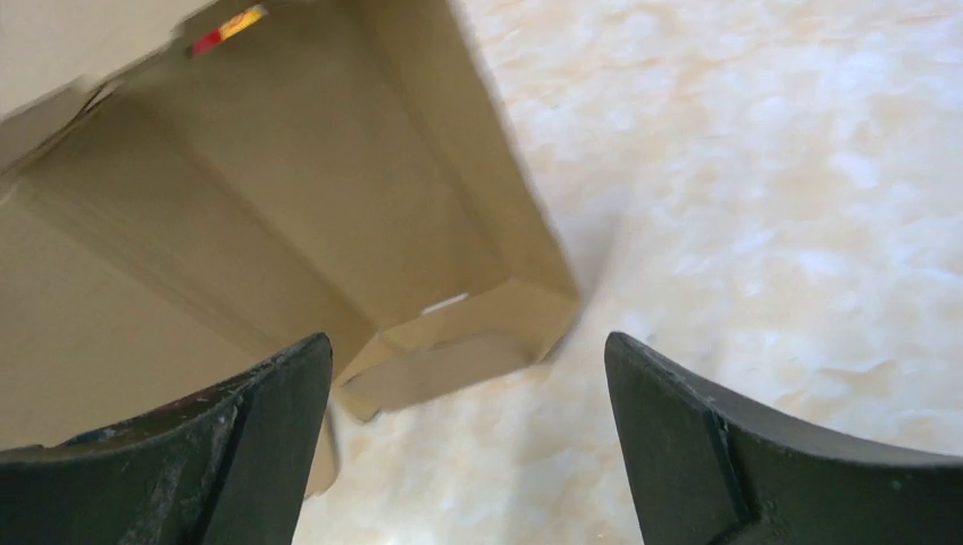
**What's the fingertip-to-target distance if the target is the cardboard located at (262, 201)?**
approximately 5.4 inches

